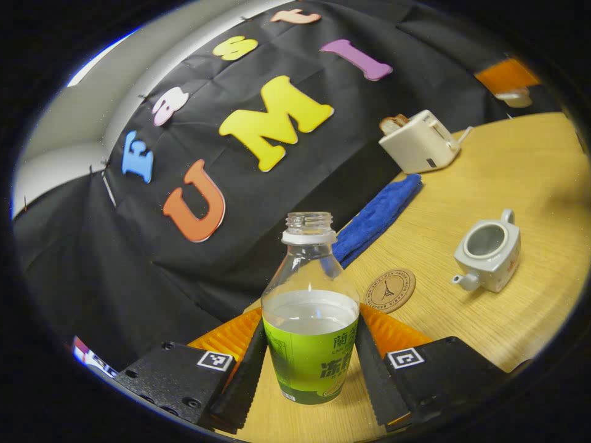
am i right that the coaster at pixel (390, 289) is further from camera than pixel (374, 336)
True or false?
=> True
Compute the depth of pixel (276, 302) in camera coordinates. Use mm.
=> Its depth is about 94 millimeters.
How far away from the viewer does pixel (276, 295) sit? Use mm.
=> About 96 millimeters from the camera.
